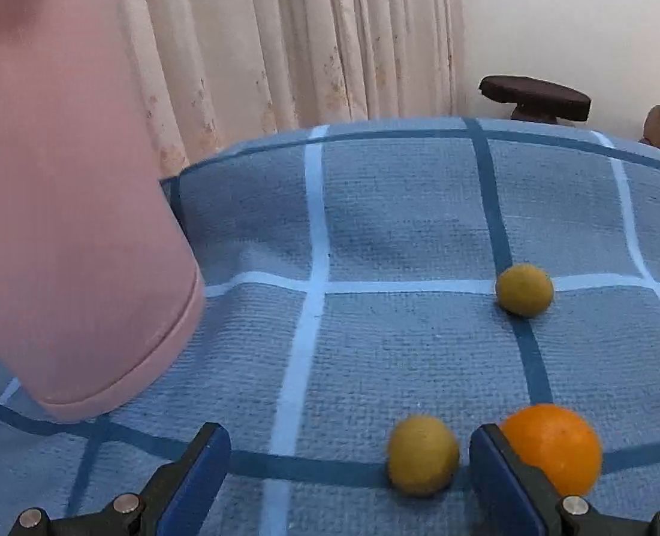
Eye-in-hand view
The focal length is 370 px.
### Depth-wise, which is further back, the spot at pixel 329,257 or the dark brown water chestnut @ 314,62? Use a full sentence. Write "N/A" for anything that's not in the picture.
N/A

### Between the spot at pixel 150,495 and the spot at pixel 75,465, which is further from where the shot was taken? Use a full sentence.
Between the spot at pixel 75,465 and the spot at pixel 150,495, the more distant from the lens is the spot at pixel 75,465.

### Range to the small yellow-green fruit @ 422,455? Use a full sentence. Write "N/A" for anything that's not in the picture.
The small yellow-green fruit @ 422,455 sits 10.2 cm from the camera.

